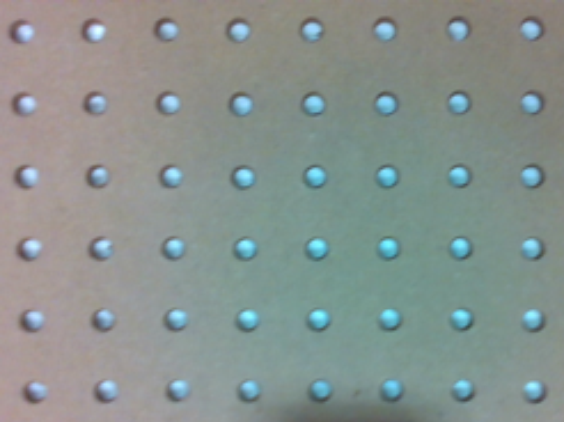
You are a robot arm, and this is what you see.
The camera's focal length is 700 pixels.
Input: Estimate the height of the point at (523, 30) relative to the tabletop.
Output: 0.0 centimeters.
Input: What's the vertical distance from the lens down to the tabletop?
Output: 18.8 centimeters.
